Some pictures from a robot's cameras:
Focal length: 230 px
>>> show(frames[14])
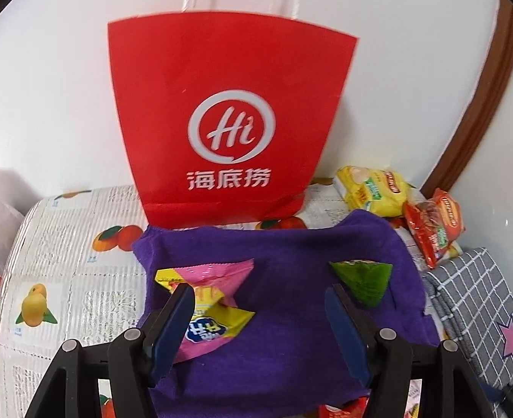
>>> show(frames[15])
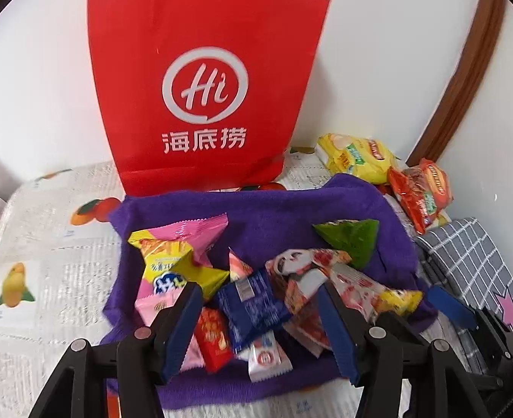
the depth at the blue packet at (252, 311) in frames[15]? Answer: 16.4 centimeters
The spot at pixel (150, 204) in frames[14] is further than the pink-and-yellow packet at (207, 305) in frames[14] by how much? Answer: 9.6 centimeters
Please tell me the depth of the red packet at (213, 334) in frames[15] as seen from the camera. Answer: 15.3 centimeters
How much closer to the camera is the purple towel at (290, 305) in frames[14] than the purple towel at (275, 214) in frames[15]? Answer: 4.3 centimeters
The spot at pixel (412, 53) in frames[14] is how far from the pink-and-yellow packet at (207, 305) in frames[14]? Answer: 48.5 centimeters
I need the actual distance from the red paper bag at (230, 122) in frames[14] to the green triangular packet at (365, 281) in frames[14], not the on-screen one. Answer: 22.7 centimeters
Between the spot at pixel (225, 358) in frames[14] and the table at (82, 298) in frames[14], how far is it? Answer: 19.5 centimeters
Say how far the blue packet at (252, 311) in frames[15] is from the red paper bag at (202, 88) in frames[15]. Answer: 20.6 centimeters
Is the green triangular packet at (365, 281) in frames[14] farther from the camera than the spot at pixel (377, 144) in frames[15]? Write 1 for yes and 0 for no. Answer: 0
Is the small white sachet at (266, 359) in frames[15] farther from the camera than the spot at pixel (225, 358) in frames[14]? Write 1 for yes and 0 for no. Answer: 0
